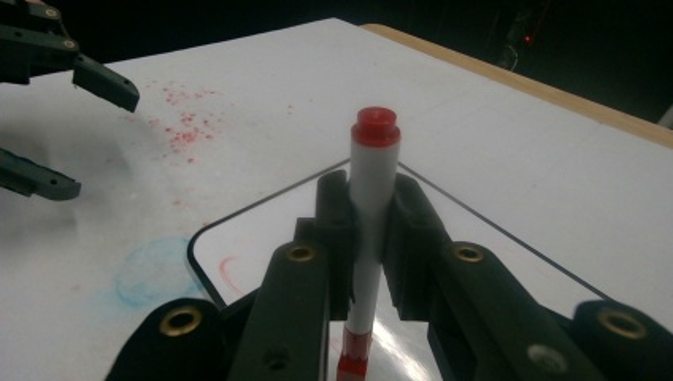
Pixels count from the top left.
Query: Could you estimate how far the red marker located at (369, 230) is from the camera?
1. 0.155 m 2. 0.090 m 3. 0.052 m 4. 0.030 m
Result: 2
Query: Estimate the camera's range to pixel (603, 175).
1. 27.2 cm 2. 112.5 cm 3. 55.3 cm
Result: 1
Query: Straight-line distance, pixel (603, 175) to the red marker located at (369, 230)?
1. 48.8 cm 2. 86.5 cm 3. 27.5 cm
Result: 3
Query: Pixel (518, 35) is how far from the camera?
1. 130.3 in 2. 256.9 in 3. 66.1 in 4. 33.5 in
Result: 3
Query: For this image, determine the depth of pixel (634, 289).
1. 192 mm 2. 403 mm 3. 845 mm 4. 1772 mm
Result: 1
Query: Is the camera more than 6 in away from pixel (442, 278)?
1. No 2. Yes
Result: 1
